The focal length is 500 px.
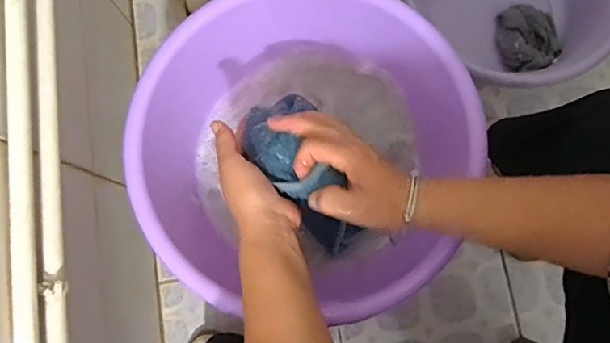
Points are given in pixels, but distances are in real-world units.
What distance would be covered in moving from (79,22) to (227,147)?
1.293 feet

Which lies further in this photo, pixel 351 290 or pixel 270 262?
pixel 351 290

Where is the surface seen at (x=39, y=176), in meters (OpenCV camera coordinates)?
(-0.260, 0.005, 0.486)

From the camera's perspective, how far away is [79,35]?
68.6 cm

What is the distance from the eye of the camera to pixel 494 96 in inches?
35.10

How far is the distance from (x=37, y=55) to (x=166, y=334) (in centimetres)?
51.1

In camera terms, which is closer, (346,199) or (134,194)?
(346,199)

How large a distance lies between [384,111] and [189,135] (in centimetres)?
24.5

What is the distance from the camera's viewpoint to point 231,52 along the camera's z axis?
600mm

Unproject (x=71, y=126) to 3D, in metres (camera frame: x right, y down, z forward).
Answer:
(-0.291, -0.056, 0.617)

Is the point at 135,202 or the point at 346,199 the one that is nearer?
the point at 346,199

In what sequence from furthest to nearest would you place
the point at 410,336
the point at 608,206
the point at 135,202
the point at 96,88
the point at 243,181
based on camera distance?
the point at 410,336 > the point at 96,88 > the point at 135,202 > the point at 243,181 > the point at 608,206

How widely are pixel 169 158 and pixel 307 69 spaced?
0.695ft

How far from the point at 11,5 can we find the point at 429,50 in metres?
0.425

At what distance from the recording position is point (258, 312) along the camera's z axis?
38.2cm

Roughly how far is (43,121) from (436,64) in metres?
0.411

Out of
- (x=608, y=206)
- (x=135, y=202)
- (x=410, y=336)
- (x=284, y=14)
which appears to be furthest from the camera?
(x=410, y=336)

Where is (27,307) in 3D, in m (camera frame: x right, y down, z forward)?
(-0.250, 0.123, 0.449)

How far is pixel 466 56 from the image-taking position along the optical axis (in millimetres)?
1071

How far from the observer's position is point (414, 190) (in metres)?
0.419

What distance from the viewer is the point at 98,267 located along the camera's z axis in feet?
2.084

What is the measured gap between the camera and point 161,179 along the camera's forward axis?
1.759 feet

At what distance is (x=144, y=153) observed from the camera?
510 millimetres
